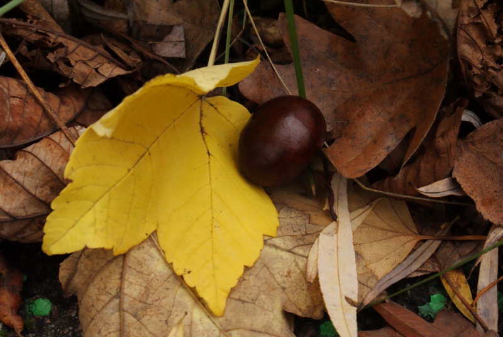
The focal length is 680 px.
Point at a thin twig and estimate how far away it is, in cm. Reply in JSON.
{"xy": [409, 197], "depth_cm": 22.6}
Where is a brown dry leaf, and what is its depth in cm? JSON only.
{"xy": [366, 80], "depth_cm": 23.0}
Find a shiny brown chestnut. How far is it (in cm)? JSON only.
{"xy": [280, 140], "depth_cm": 21.1}
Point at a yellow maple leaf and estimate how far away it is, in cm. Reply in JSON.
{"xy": [168, 182], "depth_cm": 21.2}
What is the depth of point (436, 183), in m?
0.22
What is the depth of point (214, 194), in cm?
21.1
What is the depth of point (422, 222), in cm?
23.4
